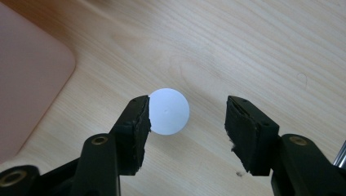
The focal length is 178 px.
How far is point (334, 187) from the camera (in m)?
0.05
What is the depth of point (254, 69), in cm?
21.0
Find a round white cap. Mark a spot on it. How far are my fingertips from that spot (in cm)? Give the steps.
Where the fingertips would meet: pixel (186, 108), depth ≈ 11.2 cm
Round white cap: pixel (168, 111), depth ≈ 15.0 cm
Forward = object depth − fingertip depth = 15.0 − 11.2 = 3.8 cm
Right of the fingertips ≈ -1.2 cm
Down from the fingertips ≈ 0.5 cm
Distance = √(forward² + right² + down²) = √(3.8² + (-1.2)² + 0.5²) = 4.0 cm
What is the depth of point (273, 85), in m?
0.21
